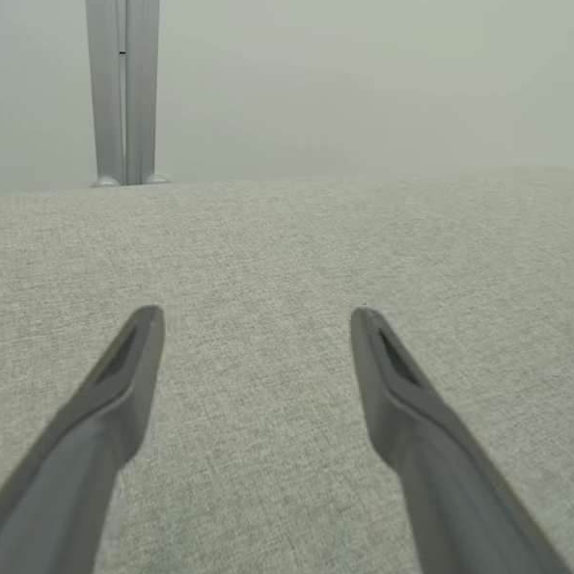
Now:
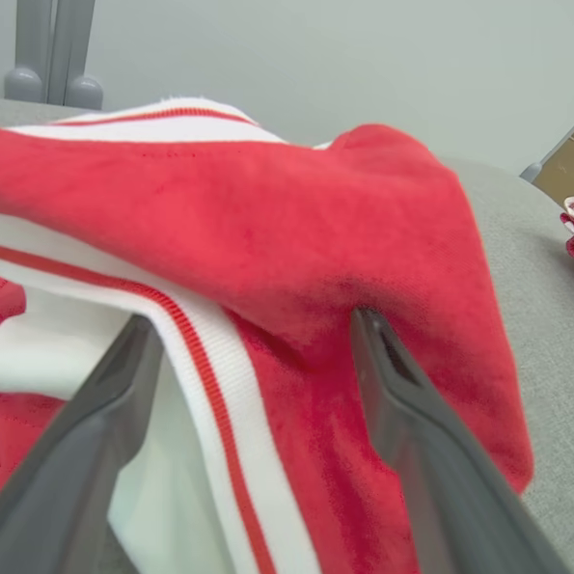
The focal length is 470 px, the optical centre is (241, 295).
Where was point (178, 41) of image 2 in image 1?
[229, 128]
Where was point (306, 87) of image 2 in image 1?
[348, 143]
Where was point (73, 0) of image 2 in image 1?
[138, 115]
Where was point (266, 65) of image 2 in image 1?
[308, 131]
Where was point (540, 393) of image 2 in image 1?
out of view
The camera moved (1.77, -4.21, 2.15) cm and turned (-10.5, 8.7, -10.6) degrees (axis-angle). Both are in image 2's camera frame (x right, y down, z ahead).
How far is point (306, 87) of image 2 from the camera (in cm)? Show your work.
Match in image 1: (348, 143)
Lens distortion: small
Corrected for the turn = (348, 143) rotated by (10.5, -8.7, 10.6) degrees = (316, 65)
Disparity in y = 65 - 87 = -22 px
Pixels from centre = 65 - 295 = -230 px
Depth = (focal length * move down - pixels from centre * move ahead) / disparity = (470 * (-4.21) - (-230) * 2.15) / (-22) = (-1978.7 - (-494.5)) / (-22) = -1484.2 / (-22) = 67.5 cm
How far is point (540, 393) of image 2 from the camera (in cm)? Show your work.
Match in image 1: out of view, so can't triangulate
Depth by eye: about 26.4 cm
